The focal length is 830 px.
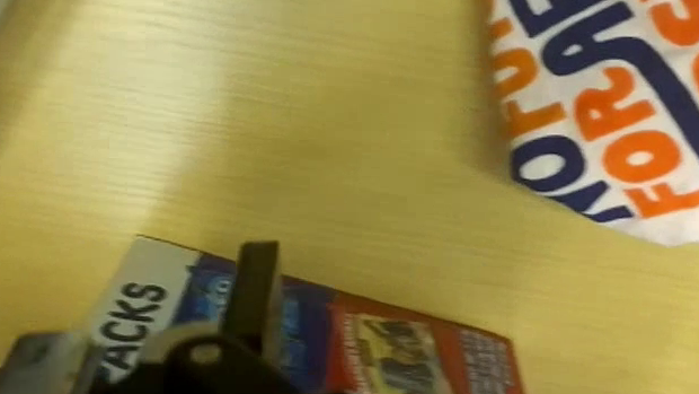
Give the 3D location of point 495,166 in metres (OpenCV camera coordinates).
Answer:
(0.082, -0.017, 0.461)

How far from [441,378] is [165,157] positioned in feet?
0.649

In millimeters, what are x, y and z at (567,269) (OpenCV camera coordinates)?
(129, 43, 486)

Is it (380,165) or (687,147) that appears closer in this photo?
(687,147)

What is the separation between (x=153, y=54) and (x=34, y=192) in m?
0.115

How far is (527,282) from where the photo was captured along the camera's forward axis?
49.2 cm

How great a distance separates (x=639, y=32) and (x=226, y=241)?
0.846 ft

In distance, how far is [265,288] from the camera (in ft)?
0.447

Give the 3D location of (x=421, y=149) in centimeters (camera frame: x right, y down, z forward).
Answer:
(4.0, -2.6, 46.0)

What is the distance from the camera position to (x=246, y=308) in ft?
0.427

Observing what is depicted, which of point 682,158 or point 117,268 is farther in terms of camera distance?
point 117,268

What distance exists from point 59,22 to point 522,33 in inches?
9.57

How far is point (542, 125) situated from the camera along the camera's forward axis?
1.353ft

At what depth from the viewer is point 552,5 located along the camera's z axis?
1.298ft

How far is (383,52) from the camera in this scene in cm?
43.8

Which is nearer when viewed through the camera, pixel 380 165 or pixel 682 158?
pixel 682 158

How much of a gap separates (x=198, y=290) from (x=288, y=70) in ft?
0.427

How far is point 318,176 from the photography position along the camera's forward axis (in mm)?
472

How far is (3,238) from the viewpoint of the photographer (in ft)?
1.648

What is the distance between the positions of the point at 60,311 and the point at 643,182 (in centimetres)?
35.5

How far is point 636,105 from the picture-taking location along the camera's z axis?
39.5cm
